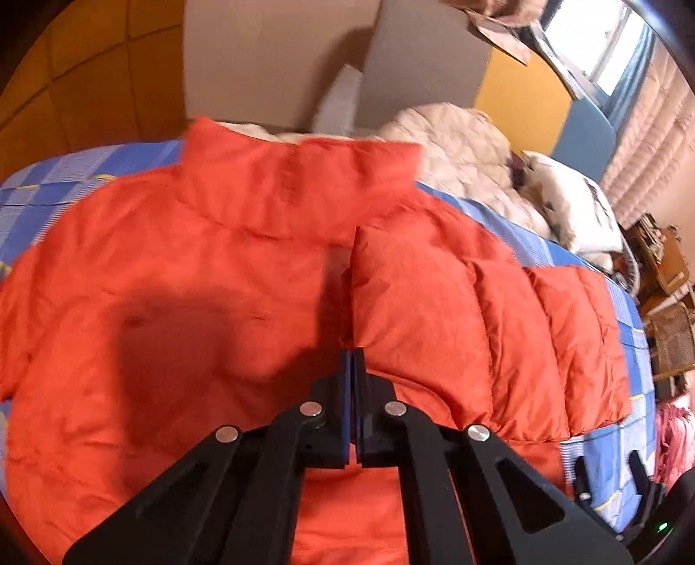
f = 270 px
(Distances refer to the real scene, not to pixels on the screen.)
Q1. Please determine how far apart the point at (435, 427) and the point at (256, 81) are. A rough figure will do.
A1. Looks like 1388 mm.

Q2. between the point at (256, 213) and the point at (438, 224) which is further from camera
A2. I'd go with the point at (438, 224).

Q3. How far back from the lens is the point at (256, 141)? A rough figure will do.
A3. Approximately 201 mm.

Q4. Along the viewing direction, how far away is the point at (180, 275)? A rough figure will do.
A4. That's 154 mm.

Q5. Does the camera see the point at (384, 134) from a shorter distance than the point at (435, 427)?
A5. No

Q6. i need the depth for the point at (256, 81)
A rough figure will do.
A6. Its depth is about 909 mm.

